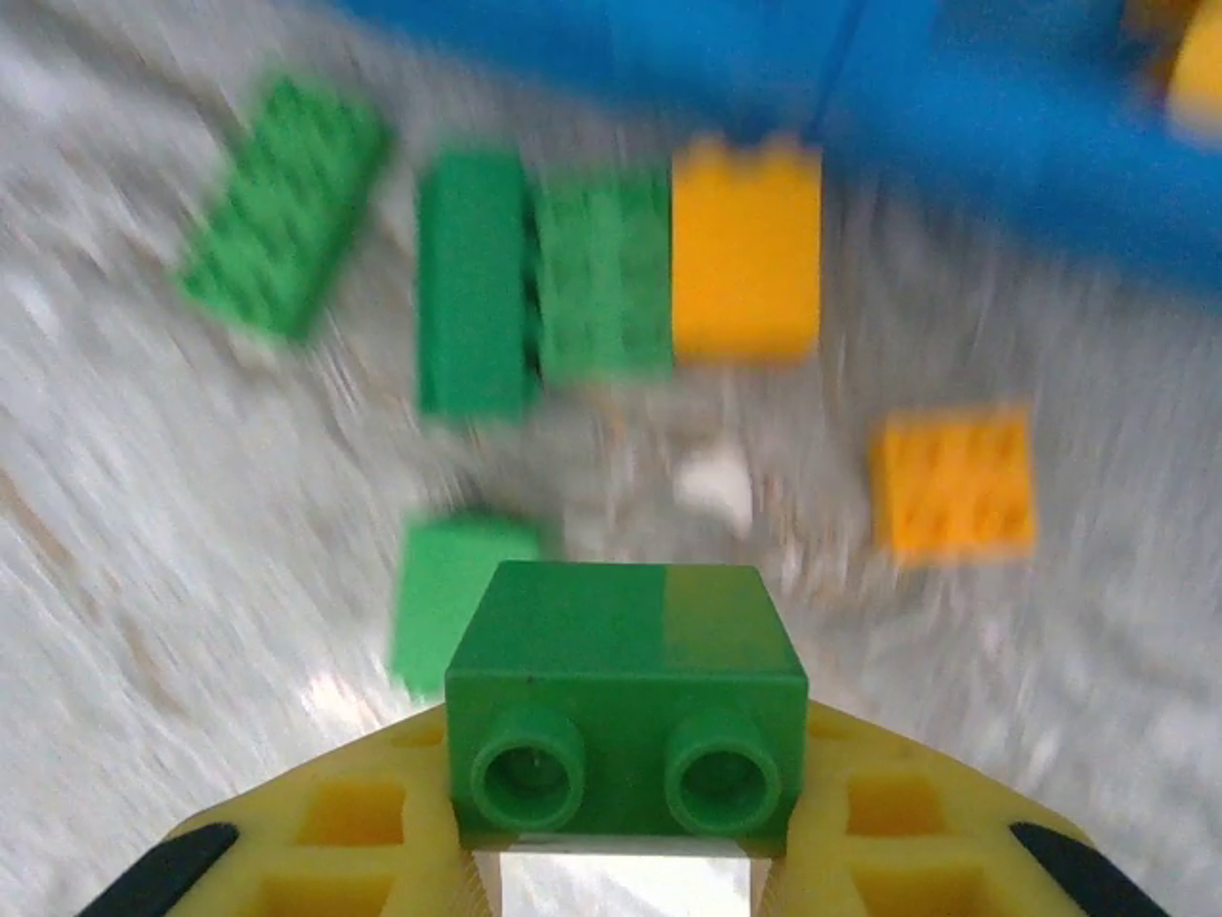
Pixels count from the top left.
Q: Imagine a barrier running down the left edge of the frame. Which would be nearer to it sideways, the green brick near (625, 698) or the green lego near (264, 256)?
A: the green lego
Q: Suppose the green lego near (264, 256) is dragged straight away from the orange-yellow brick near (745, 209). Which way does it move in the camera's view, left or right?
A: left
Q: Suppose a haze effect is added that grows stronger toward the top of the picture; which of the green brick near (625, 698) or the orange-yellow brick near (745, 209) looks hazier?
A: the orange-yellow brick
